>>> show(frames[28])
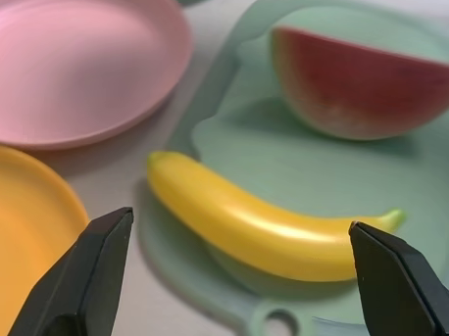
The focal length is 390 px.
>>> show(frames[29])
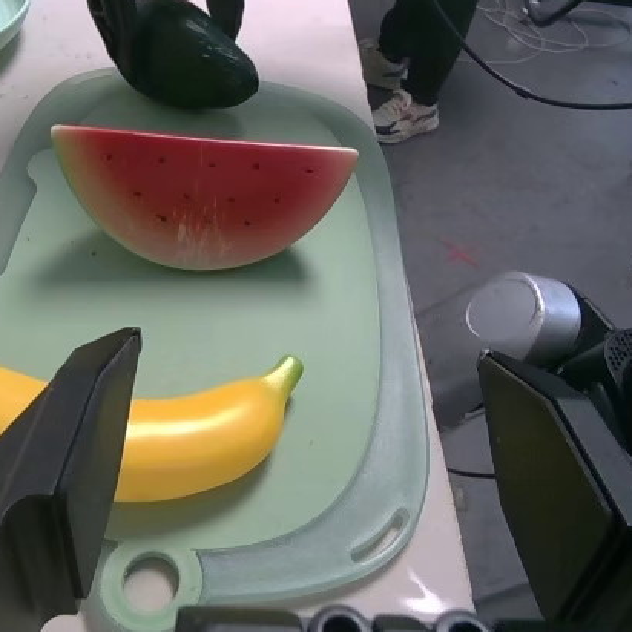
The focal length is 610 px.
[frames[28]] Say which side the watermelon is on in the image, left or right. Right.
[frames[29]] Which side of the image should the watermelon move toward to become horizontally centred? Right.
